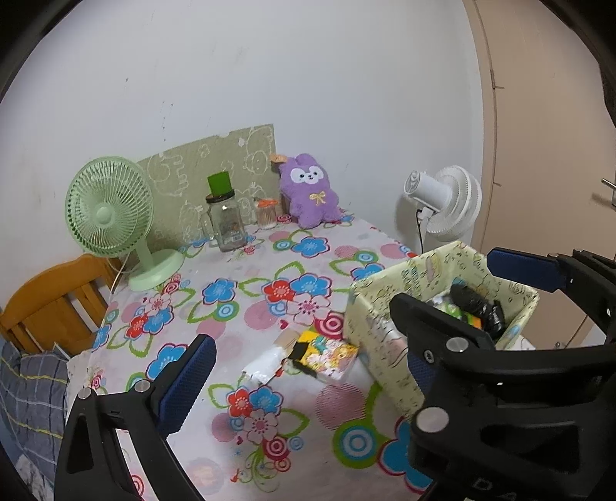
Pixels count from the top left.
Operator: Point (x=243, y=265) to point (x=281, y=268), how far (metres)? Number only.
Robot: 0.090
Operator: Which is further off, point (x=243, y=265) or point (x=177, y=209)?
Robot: point (x=177, y=209)
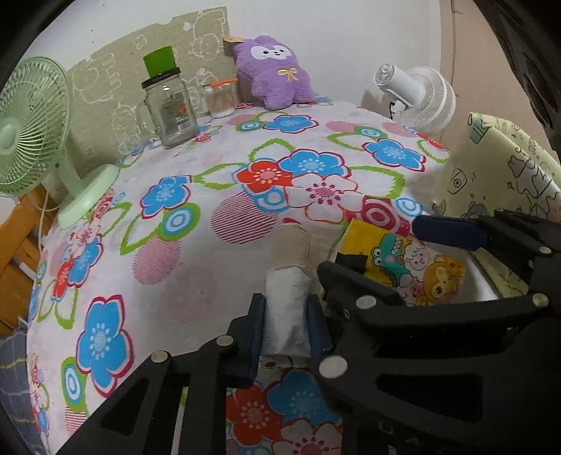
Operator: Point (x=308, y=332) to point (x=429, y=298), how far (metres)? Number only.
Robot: 0.067
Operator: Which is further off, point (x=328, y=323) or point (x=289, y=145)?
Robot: point (x=289, y=145)
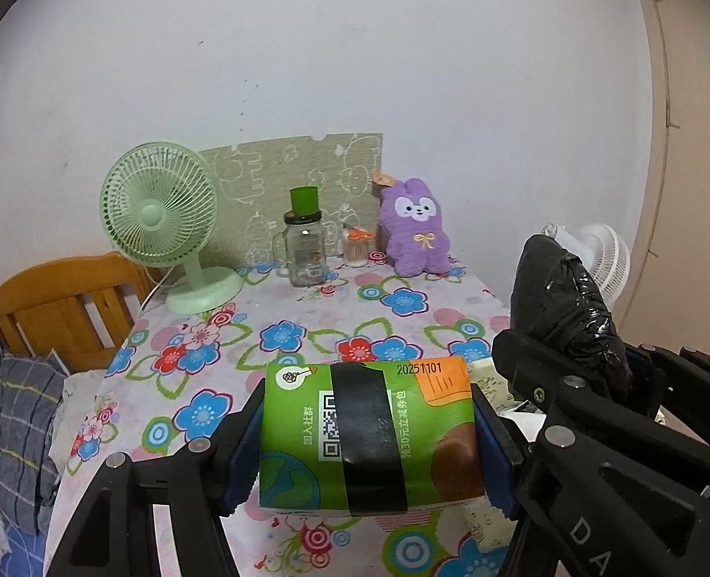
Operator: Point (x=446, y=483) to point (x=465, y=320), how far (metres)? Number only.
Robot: 0.432
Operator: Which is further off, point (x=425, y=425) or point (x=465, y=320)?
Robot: point (x=465, y=320)
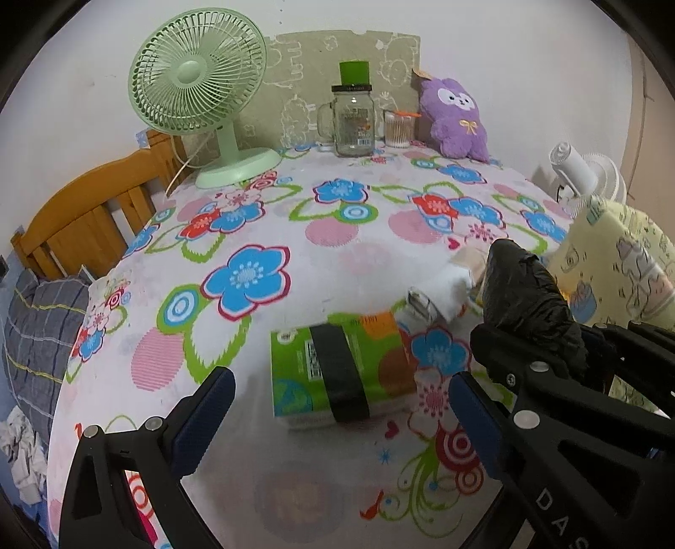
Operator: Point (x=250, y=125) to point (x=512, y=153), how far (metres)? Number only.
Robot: 0.715
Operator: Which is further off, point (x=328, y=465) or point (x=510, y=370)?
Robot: point (x=328, y=465)
